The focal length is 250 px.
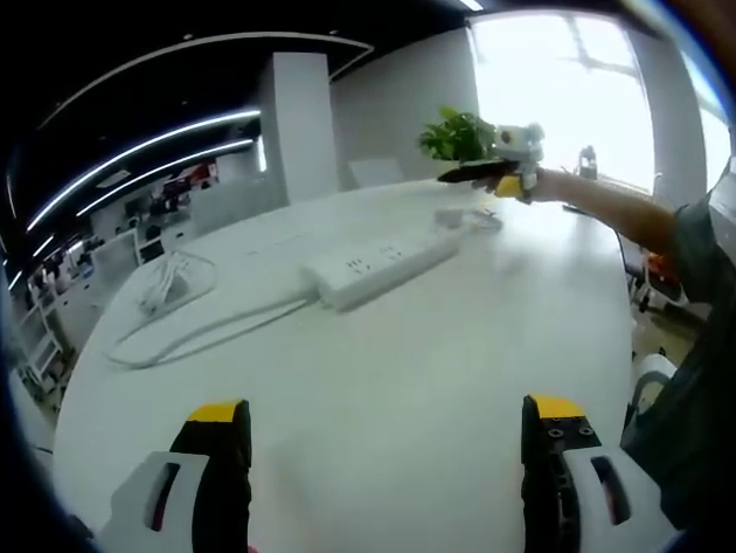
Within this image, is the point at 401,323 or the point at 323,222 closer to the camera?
the point at 401,323

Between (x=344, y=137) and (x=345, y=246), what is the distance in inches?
148.60

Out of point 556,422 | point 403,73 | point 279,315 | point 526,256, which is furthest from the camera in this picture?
point 403,73

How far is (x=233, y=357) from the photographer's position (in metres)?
0.188

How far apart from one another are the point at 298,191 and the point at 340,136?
1.216 m

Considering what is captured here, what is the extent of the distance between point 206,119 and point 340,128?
2.319 m

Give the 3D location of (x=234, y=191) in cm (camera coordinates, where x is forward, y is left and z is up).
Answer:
(106.0, 67.2, 43.0)

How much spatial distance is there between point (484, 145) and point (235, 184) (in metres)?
1.154

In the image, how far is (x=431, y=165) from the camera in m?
2.649

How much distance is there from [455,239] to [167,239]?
237.1 cm

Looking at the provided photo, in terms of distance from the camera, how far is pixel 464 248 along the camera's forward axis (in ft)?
1.141

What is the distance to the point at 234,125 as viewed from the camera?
3420mm

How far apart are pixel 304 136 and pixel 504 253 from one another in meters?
3.548

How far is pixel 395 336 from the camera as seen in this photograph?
0.647ft

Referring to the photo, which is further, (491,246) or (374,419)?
(491,246)

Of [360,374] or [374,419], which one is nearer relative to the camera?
[374,419]

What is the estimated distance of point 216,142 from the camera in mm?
3420

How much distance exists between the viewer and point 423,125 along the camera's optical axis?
2.484m

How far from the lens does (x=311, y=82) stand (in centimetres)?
281.2

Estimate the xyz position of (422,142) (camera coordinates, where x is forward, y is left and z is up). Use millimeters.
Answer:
(1022, -248, 633)

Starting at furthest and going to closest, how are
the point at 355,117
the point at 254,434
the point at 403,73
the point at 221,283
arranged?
the point at 355,117 > the point at 403,73 > the point at 221,283 > the point at 254,434

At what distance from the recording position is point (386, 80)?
8.274ft

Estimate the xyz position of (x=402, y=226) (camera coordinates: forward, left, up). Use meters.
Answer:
(0.469, -0.066, 0.097)
